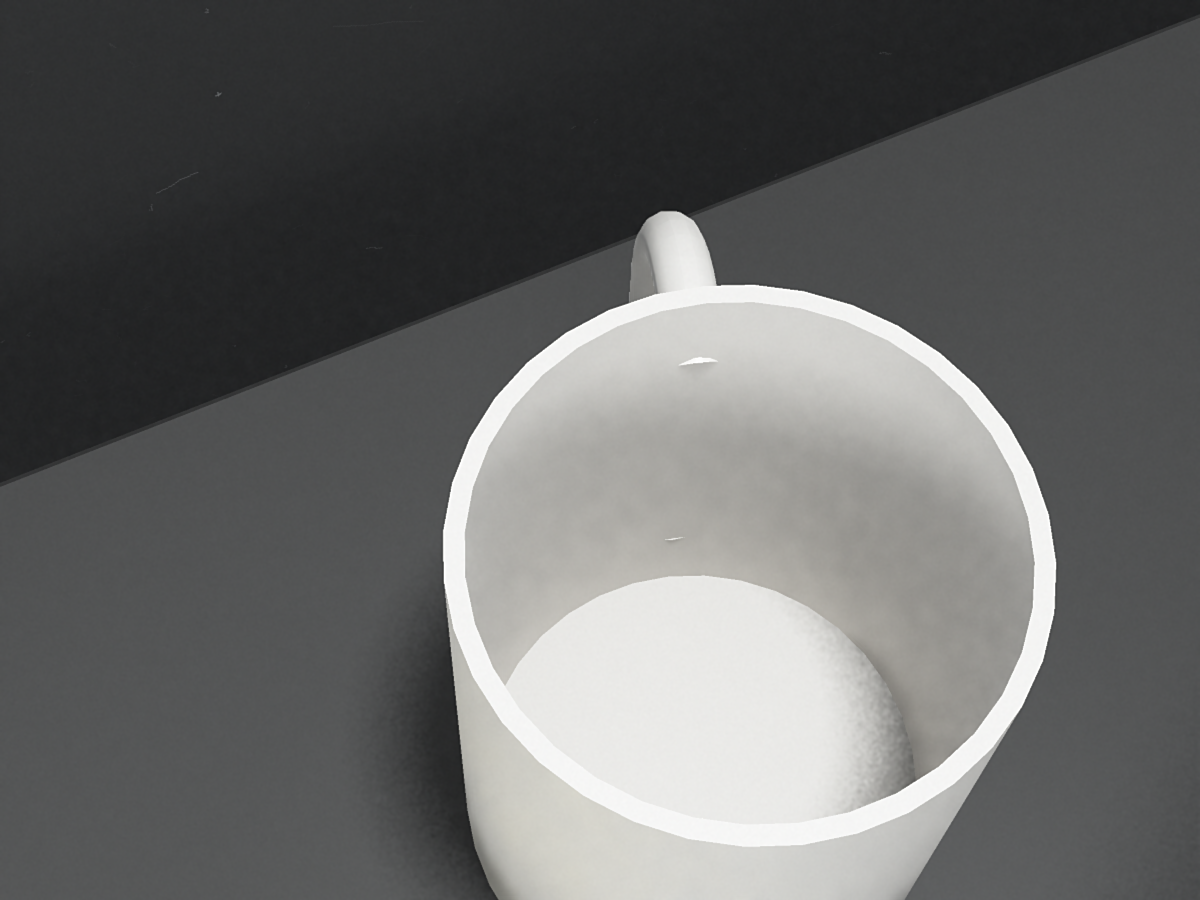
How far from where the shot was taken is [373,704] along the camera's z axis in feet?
1.298

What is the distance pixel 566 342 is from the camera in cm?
30.9

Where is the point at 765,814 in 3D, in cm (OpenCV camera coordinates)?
(3.1, 6.7, 38.4)

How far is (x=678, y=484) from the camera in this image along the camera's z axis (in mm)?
368

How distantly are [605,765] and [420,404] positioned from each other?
3.42 inches

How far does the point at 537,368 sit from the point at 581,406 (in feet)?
0.070

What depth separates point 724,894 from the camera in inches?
11.68

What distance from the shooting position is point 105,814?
0.384 meters

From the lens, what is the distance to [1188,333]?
438 millimetres

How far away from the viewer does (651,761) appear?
15.26 inches

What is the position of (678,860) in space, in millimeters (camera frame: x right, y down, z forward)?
(11, 56, 285)

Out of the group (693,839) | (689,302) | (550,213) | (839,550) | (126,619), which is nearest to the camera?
(693,839)

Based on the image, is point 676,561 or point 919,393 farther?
point 676,561

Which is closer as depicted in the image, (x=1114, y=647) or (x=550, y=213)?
(x=1114, y=647)

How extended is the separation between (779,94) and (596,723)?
23.2cm

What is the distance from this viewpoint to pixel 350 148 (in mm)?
496

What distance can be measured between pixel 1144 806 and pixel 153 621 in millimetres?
192
